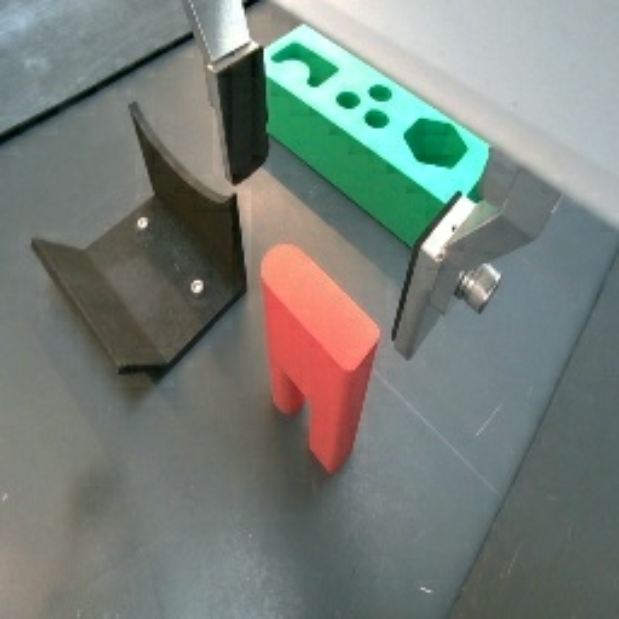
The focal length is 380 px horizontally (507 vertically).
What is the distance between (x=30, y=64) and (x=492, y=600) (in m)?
0.529

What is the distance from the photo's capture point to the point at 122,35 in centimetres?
43.7

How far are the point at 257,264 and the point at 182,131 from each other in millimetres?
165

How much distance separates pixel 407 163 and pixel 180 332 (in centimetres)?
20.1

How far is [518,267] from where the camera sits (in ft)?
1.044

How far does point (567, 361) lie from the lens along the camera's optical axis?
0.912 feet

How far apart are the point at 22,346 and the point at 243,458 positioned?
7.10 inches

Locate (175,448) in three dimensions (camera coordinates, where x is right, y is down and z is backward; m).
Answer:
(-0.083, 0.068, -0.245)

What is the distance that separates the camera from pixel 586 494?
0.199 meters

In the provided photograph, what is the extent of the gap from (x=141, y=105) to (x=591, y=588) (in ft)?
1.566

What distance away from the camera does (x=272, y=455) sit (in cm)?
24.4

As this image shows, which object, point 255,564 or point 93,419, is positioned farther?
point 93,419

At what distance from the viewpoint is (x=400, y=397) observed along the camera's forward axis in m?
0.263

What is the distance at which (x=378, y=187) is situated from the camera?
320 millimetres

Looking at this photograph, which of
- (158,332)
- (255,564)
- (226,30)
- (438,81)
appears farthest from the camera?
(158,332)

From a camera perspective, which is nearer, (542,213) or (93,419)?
(542,213)

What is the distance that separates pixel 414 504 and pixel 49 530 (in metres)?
0.220

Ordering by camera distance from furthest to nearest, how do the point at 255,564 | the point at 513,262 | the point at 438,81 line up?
1. the point at 513,262
2. the point at 255,564
3. the point at 438,81

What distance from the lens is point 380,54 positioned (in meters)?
0.080

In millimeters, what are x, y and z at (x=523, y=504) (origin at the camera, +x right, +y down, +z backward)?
(128, 85, -216)

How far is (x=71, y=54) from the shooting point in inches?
16.17

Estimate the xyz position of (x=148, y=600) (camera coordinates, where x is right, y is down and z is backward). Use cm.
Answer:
(-8.5, 12.1, -20.7)
